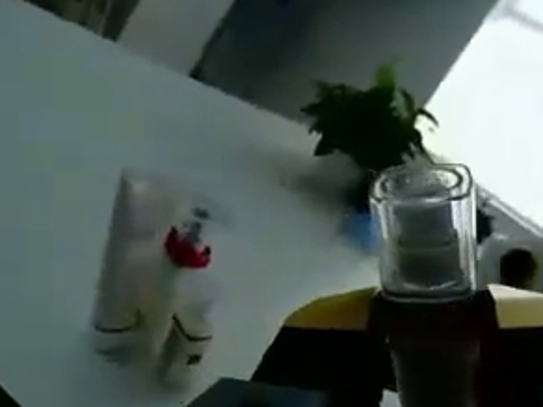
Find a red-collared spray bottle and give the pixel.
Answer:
[185,288]

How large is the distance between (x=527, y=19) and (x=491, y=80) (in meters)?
0.497

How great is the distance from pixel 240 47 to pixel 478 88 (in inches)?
85.60

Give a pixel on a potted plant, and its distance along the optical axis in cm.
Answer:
[372,121], 102.2 cm

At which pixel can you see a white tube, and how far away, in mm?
(125, 251), 282 mm

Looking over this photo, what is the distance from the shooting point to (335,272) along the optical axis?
719 mm

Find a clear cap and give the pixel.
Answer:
(424,233)

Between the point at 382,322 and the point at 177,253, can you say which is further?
the point at 177,253

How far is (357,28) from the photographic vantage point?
2.680 metres

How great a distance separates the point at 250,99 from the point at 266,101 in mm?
189

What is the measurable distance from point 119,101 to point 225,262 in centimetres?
45.9

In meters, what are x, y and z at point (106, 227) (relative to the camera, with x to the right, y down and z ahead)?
(-0.217, 0.039, 0.479)

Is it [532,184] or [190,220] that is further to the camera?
[532,184]

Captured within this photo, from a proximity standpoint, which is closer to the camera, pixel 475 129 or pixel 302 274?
pixel 302 274

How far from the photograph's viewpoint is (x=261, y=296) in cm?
54.4

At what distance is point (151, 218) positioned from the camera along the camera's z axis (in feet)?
0.926

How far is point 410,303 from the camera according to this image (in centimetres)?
10.4

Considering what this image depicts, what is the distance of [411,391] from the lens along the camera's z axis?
11.3 centimetres

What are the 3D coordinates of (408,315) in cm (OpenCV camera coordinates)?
(3.6, 3.3, 10.5)

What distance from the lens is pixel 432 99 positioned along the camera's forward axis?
231.0 centimetres

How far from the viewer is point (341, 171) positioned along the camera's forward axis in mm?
1168
